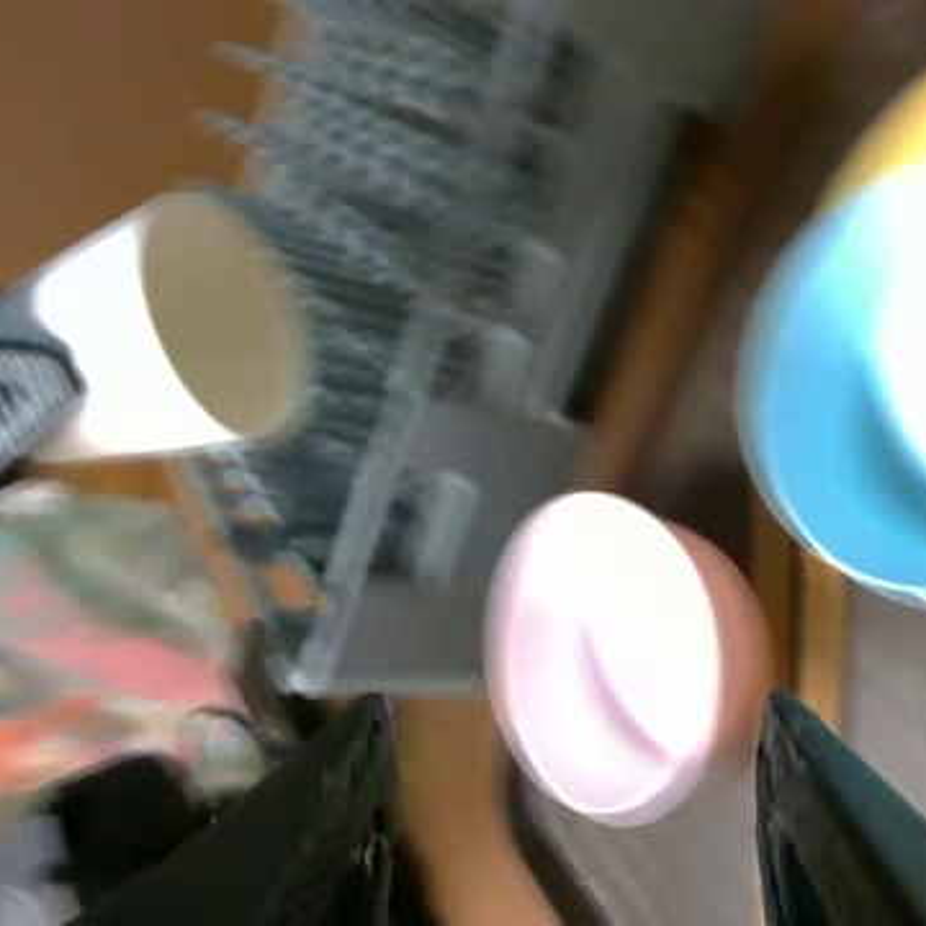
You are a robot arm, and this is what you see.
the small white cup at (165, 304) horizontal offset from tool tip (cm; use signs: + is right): -11.0
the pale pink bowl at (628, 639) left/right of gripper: right
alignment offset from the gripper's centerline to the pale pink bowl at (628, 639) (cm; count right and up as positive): [2.5, -14.7]
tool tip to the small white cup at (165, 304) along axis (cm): 15.1
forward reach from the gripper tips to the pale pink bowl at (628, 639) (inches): 8.7
